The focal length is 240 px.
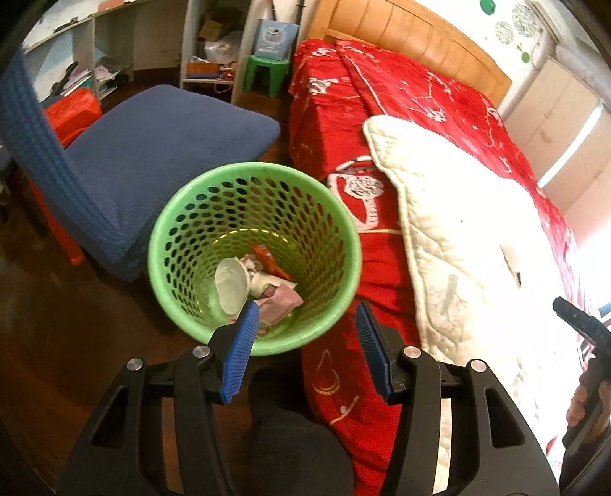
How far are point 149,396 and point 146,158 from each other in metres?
0.381

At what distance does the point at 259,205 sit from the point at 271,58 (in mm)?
1385

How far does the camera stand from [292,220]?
415 mm

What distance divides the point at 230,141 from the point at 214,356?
1.295 ft

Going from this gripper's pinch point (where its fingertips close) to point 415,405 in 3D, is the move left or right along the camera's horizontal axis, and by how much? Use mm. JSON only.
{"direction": "right", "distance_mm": 29}

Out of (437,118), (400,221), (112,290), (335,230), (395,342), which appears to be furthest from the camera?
(437,118)

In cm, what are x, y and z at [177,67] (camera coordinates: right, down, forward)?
(-100.4, -139.1, 121.5)

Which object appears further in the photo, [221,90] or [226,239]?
[221,90]

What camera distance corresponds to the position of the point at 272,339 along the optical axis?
232 millimetres

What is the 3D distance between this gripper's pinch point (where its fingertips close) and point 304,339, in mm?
113

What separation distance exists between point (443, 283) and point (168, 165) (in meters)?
0.412

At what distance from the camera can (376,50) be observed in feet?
3.305

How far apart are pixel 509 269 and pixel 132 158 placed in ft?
2.107

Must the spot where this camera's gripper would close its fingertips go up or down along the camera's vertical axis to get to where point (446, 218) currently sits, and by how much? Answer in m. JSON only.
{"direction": "up", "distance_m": 0.072}

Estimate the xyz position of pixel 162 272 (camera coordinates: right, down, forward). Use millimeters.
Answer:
(-168, 31, 236)

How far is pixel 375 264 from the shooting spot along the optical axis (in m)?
0.293

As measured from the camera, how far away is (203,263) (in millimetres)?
402

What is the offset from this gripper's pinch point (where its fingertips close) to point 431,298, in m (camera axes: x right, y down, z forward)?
(0.131, 0.020, 0.089)

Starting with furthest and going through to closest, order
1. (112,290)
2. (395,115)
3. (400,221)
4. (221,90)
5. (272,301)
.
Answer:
(221,90)
(112,290)
(395,115)
(272,301)
(400,221)

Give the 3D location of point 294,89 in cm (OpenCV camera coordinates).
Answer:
(-6.1, -73.7, 92.8)

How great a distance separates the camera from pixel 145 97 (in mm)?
392

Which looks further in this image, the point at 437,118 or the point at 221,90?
the point at 221,90

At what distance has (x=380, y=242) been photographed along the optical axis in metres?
0.307

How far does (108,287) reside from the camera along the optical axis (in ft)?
1.790

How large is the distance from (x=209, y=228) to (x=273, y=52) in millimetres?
1425

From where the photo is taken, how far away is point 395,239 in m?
0.304

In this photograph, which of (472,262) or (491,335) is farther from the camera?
(472,262)
